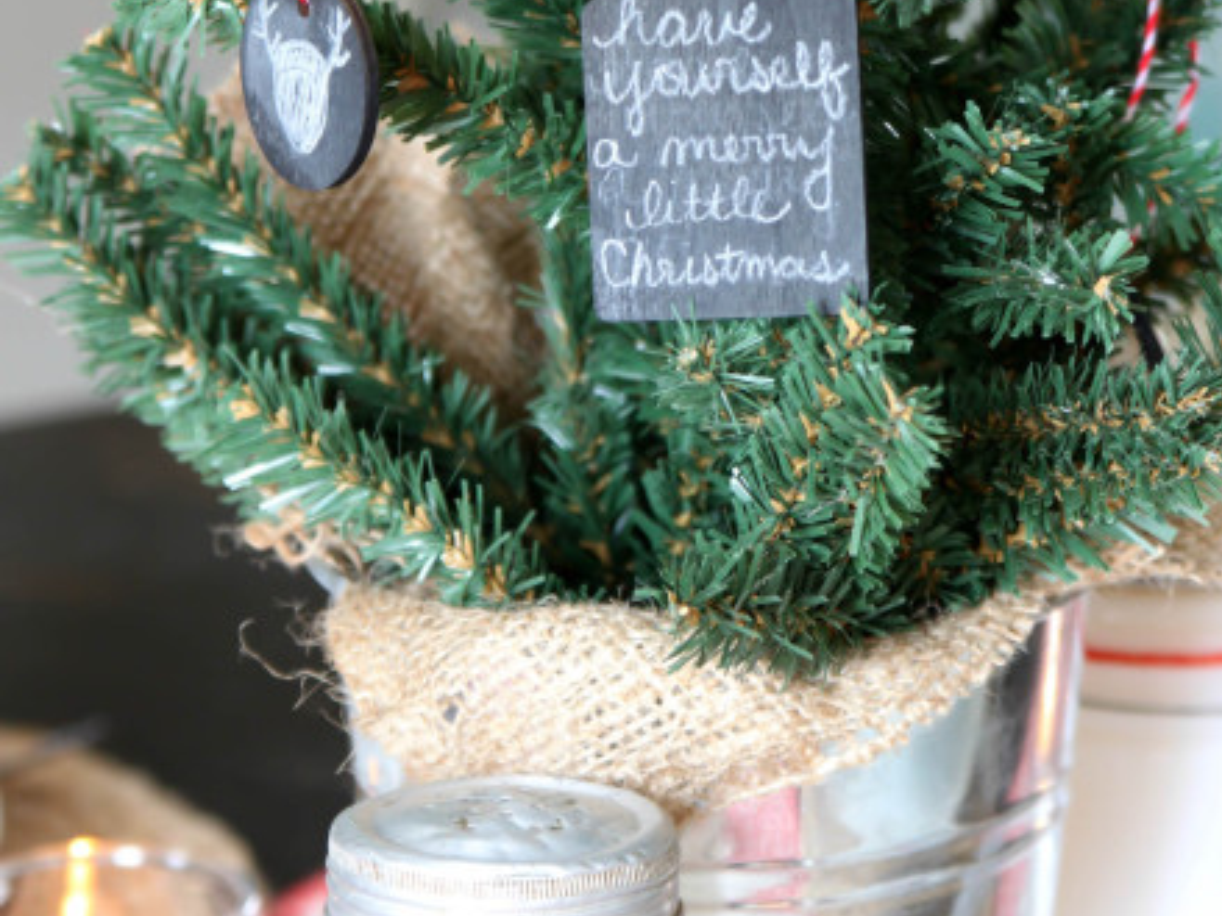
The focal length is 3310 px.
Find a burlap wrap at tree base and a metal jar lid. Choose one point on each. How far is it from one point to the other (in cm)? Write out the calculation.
Burlap wrap at tree base: at (619, 647), depth ≈ 60.9 cm
Metal jar lid: at (505, 870), depth ≈ 54.9 cm
Gap across the image ≈ 3.3 cm
Depth gap = 60.9 − 54.9 = 6.0 cm
Total distance = √(gap across the image² + depth gap²) = √(3.3² + 6.0²) = 6.8 cm
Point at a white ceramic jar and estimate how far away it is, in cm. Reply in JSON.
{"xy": [1212, 845], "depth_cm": 74.8}
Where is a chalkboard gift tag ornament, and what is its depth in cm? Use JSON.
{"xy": [313, 6], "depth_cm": 60.1}
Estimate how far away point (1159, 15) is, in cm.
69.0
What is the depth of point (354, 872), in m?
0.559
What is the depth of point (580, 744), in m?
0.612
